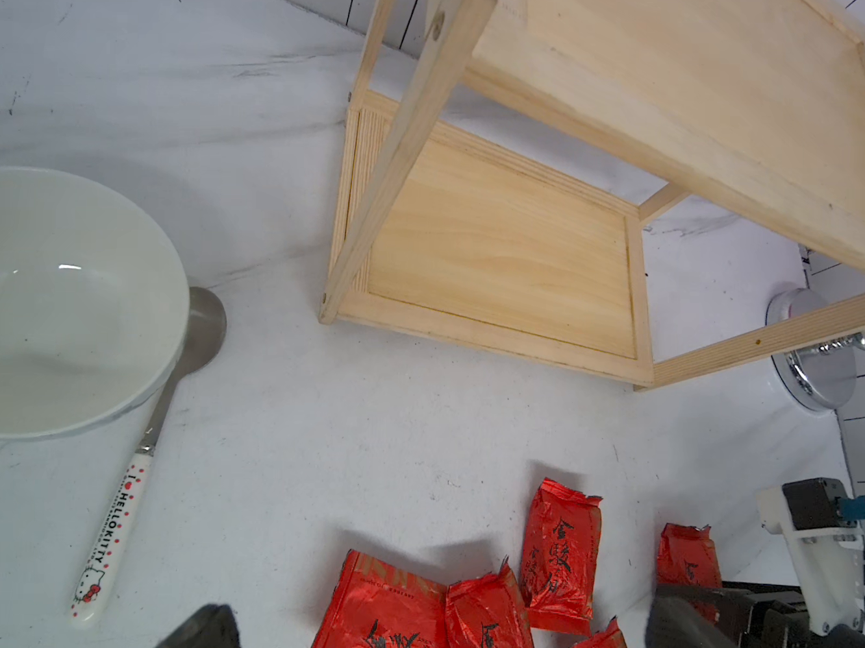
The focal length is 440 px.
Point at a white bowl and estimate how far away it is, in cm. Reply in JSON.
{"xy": [8, 297], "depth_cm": 23.1}
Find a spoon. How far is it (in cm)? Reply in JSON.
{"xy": [123, 513], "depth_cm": 23.2}
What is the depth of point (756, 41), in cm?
20.5
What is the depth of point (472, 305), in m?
0.338
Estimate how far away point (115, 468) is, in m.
0.241
